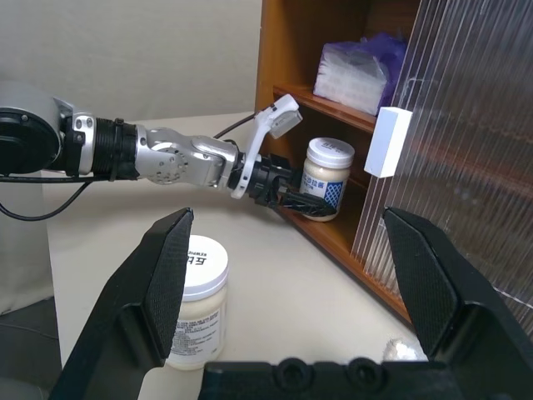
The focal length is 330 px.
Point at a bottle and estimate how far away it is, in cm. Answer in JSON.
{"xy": [330, 156], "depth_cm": 36.6}
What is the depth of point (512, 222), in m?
0.220
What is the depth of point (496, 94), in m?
0.210
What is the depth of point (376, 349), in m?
0.284
